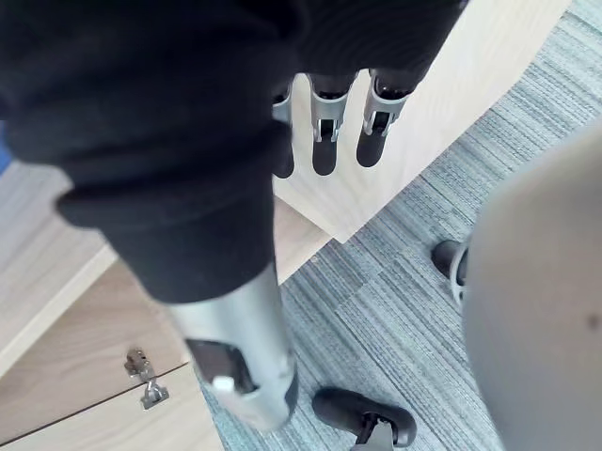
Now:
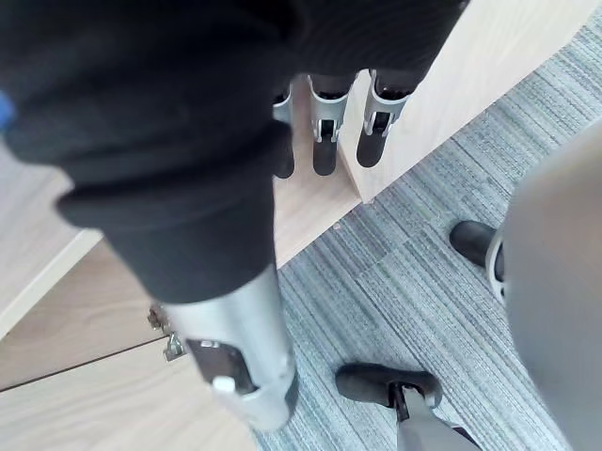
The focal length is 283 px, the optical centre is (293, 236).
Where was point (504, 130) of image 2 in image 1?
[464, 163]
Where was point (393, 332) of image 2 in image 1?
[374, 362]
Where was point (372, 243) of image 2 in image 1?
[349, 275]
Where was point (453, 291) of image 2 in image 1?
[429, 319]
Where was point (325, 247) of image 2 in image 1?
[304, 280]
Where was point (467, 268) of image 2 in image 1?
[439, 296]
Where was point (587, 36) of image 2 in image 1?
[536, 72]
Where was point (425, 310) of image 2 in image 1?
[403, 339]
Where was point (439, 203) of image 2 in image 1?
[409, 234]
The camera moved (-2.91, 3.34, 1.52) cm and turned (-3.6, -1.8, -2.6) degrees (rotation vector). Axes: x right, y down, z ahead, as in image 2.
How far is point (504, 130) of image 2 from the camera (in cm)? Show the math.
In image 1: (464, 163)
Lens distortion: small
Without the rotation = (464, 163) rotated by (3.6, 1.8, 2.6) degrees = (483, 150)
Shift in x = 483 - 504 = -21 px
Pixels from centre = 483 - 293 = 190 px
Depth = (focal length · move right - pixels from centre · move ahead) / shift = (283 · (-2.91) - 190 · 1.52) / (-21) = (-823.53 - 288.8) / (-21) = -1112.33 / (-21) = 53.0 cm
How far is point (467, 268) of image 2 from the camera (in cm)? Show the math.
In image 1: (439, 296)
Lens distortion: small
Without the rotation = (439, 296) rotated by (3.6, 1.8, 2.6) degrees = (446, 285)
Shift in x = 446 - 467 = -21 px
Pixels from centre = 446 - 293 = 153 px
Depth = (focal length · move right - pixels from centre · move ahead) / shift = (283 · (-2.91) - 153 · 1.52) / (-21) = (-823.53 - 232.56) / (-21) = -1056.09 / (-21) = 50.3 cm
